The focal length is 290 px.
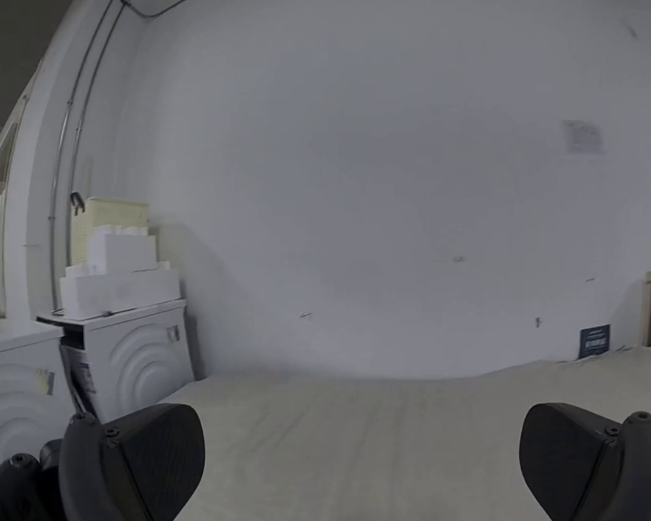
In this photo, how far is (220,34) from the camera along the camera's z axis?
1394mm

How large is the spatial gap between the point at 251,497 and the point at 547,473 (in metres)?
0.640

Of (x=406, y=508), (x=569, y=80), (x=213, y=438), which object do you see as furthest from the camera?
(x=569, y=80)

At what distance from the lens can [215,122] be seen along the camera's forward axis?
1376 mm

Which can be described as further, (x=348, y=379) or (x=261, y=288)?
(x=261, y=288)

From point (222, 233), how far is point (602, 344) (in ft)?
6.080

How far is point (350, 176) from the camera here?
116.5 cm

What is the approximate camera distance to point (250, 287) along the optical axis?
51.80 inches

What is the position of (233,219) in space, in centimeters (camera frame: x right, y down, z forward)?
(-44.1, -19.2, 133.8)

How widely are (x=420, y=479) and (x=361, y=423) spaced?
0.970 feet

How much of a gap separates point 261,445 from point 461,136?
1.294 m

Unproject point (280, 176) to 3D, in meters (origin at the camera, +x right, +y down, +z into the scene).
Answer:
(-0.209, -0.373, 1.261)

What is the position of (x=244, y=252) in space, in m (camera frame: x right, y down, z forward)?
(-0.377, -0.037, 1.322)

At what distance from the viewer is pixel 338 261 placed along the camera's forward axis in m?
1.187

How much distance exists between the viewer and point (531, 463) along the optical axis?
0.062 metres

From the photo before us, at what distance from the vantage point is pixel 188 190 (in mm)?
1428

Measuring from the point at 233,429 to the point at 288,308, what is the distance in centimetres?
59.9

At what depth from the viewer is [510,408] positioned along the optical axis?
2.182 feet

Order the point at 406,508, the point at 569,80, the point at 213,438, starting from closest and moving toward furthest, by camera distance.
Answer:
the point at 406,508 < the point at 213,438 < the point at 569,80

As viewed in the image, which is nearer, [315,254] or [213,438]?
[213,438]

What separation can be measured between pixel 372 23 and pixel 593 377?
1.818 meters

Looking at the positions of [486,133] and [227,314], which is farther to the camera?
[227,314]

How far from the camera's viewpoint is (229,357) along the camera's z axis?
1.363 meters
